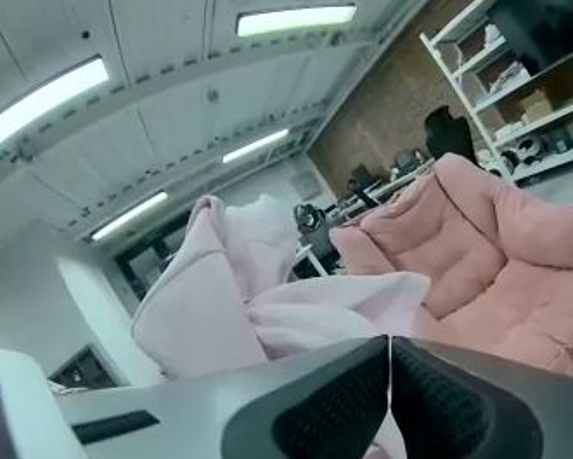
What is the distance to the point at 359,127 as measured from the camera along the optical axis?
4.544 meters

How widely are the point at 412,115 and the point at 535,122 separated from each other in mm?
2008

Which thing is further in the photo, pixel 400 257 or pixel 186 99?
pixel 186 99

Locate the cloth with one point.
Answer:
[246, 286]

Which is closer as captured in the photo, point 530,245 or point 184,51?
point 530,245

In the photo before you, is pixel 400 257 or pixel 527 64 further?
pixel 527 64

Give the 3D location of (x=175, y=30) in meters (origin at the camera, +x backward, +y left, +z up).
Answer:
(-1.984, 1.060, 1.602)

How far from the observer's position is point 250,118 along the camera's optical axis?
4312 mm

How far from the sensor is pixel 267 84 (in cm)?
355.5

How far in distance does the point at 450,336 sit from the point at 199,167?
4.504 m

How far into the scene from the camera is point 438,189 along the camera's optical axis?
3.008 ft

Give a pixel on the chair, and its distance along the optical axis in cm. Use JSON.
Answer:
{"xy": [506, 262], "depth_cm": 67.1}

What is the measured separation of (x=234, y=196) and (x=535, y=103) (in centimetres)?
542.4

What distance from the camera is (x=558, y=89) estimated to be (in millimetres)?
1432

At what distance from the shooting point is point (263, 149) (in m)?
5.487

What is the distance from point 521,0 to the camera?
1.019m

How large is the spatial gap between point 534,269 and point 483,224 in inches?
10.35

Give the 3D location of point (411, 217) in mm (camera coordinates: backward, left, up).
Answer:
(-917, -465, 45)

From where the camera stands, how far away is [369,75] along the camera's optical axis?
146.12 inches
